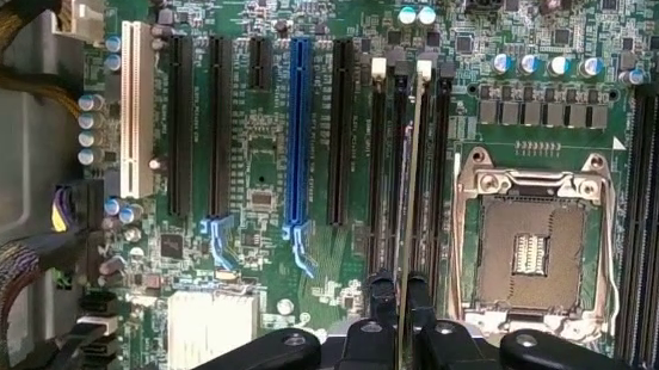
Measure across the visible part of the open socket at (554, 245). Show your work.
Actual size ≈ 7.5 cm
Edge pixels: (453, 240), (613, 248)
Apparent size = √((613 - 453)² + (248 - 240)²) = 160 px
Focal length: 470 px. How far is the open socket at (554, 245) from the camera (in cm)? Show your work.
Depth = focal length × actual size / apparent size = 470 × 7.5 / 160 = 22.0 cm
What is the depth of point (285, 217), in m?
0.231
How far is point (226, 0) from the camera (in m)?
0.234
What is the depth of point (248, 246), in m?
0.241
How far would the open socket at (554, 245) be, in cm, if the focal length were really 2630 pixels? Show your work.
Depth = focal length × actual size / apparent size = 2630 × 7.5 / 160 = 123.3 cm
